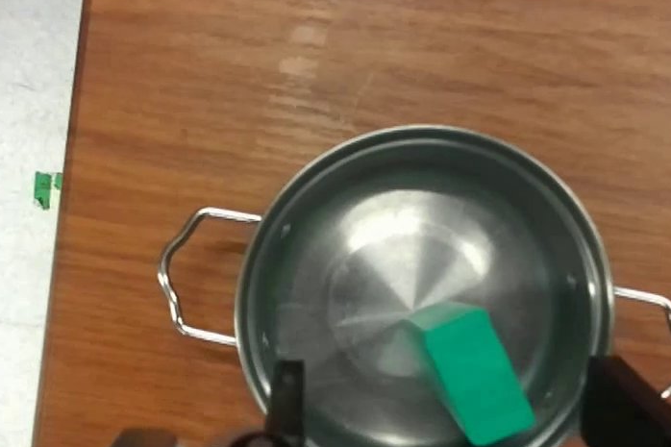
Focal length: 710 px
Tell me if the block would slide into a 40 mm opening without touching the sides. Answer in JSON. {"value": true}
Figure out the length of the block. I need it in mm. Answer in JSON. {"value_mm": 40}
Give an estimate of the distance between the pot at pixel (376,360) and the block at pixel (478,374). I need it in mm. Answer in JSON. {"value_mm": 35}
